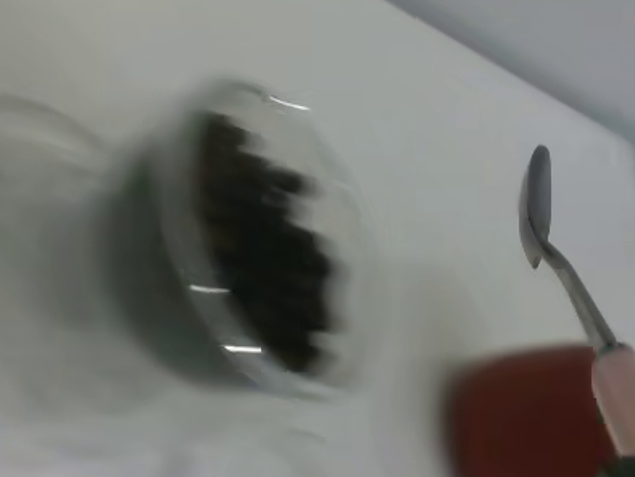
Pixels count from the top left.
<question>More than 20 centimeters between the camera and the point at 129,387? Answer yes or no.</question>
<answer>Yes.</answer>
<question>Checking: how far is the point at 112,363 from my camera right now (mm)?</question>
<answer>306</answer>
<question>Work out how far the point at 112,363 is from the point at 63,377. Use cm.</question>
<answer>2.0</answer>
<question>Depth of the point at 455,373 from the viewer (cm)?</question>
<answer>49.7</answer>
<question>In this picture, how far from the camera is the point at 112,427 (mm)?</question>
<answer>298</answer>
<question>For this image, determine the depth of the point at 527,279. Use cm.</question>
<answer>61.9</answer>
